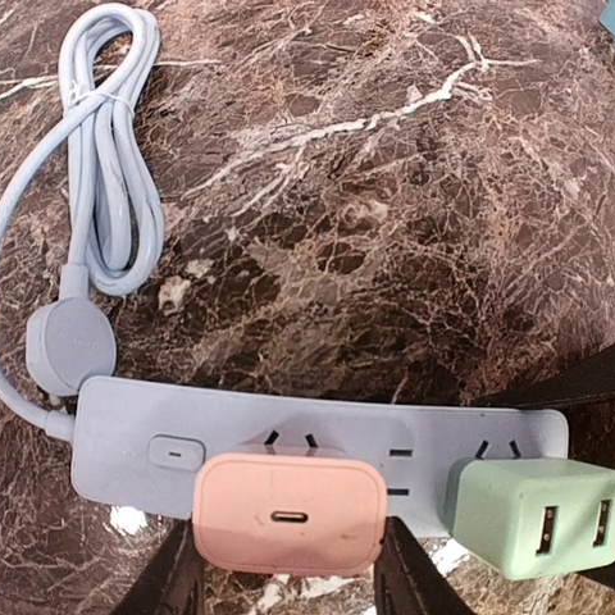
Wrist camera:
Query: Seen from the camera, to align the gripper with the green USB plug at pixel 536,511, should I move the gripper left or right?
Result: right
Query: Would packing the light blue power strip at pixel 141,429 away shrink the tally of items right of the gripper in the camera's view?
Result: no
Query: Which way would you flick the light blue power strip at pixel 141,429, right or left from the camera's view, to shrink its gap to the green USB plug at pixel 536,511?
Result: right
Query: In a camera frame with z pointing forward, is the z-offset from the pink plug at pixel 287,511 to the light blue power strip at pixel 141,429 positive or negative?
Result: positive
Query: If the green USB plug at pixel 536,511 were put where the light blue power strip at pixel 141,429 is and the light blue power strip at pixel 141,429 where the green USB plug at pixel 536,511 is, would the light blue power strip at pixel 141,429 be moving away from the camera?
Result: no
